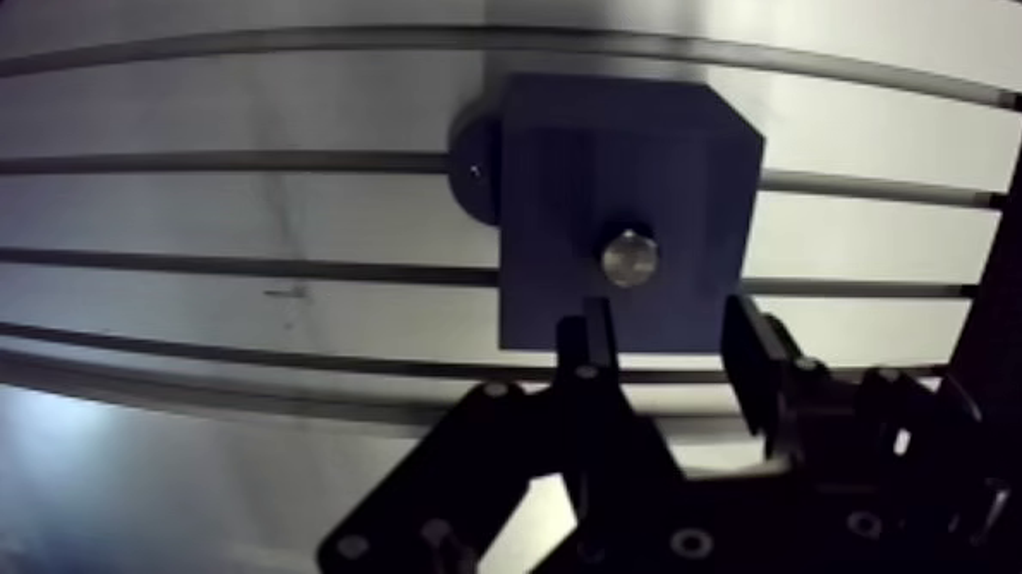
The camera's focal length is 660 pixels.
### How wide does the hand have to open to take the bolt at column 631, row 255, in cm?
1.7

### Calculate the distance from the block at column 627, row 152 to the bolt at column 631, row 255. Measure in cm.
2.9

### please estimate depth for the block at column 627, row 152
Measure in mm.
179

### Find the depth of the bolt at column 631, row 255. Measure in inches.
7.4

